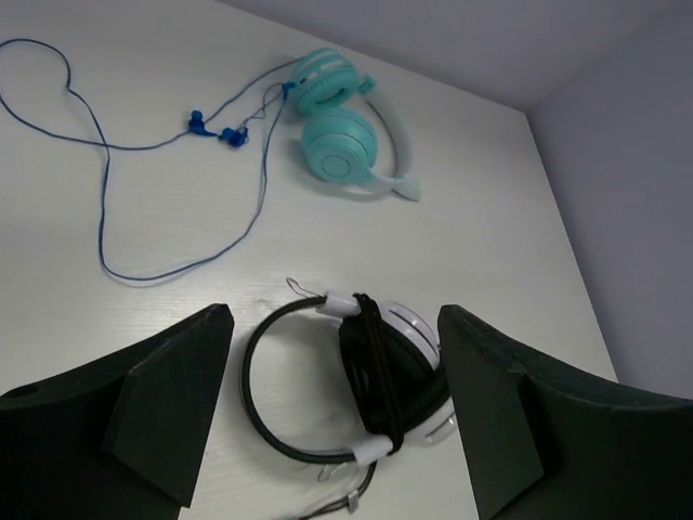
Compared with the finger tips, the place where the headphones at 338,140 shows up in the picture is higher.
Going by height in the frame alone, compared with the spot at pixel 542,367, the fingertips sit higher.
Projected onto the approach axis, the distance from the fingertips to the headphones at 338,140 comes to 12.0 inches.
